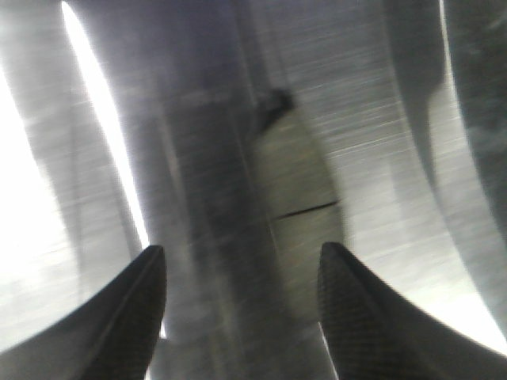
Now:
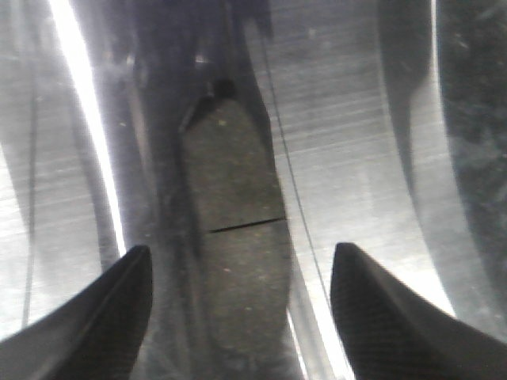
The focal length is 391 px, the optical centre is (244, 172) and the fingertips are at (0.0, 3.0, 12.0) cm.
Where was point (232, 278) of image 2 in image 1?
[299, 255]
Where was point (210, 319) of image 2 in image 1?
[283, 292]
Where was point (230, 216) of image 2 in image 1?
[295, 203]
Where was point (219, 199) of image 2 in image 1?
[286, 189]
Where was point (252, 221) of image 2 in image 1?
[313, 206]
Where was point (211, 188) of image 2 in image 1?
[281, 180]
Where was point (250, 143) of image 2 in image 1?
[308, 143]
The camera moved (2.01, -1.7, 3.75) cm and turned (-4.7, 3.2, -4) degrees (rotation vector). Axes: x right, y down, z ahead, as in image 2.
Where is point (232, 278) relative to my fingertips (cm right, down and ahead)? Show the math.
In image 1: (299, 255)
Lens distortion: small
Without the rotation = (299, 255) rotated by (4.7, -3.2, 4) degrees = (272, 224)
Disparity in y = 224 - 278 = -54 px
Pixels from centre = 224 - 172 = 52 px
Depth = (focal length * move down - pixels from centre * move ahead) / disparity = (391 * (-1.7) - 52 * 3.75) / (-54) = (-664.7 - 195) / (-54) = -859.7 / (-54) = 15.9 cm
Right of the camera = (x - centre x) * depth / focal length = (232 - 244) * 15.9 / 391 = -0.5 cm
Down from the camera = (y - centre y) * depth / focal length = (278 - 172) * 15.9 / 391 = 4.3 cm
Offset = (right, down, depth) - fingertips = (-0.5, 4.3, 15.9) - (0.0, 3.0, 12.0) = (-0.5, 1.3, 3.9) cm
Would the fingertips close on that exact spot? no
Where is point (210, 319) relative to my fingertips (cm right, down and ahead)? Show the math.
In image 1: (283, 292)
Lens distortion: small
Without the rotation = (283, 292) rotated by (4.7, -3.2, 4) degrees = (253, 259)
Disparity in y = 259 - 319 = -60 px
Pixels from centre = 259 - 172 = 87 px
Depth = (focal length * move down - pixels from centre * move ahead) / disparity = (391 * (-1.7) - 87 * 3.75) / (-60) = (-664.7 - 326.25) / (-60) = -990.95 / (-60) = 16.5 cm
Right of the camera = (x - centre x) * depth / focal length = (210 - 244) * 16.5 / 391 = -1.4 cm
Down from the camera = (y - centre y) * depth / focal length = (319 - 172) * 16.5 / 391 = 6.2 cm
Offset = (right, down, depth) - fingertips = (-1.4, 6.2, 16.5) - (0.0, 3.0, 12.0) = (-1.4, 3.2, 4.5) cm
Would the fingertips close on that exact spot? no
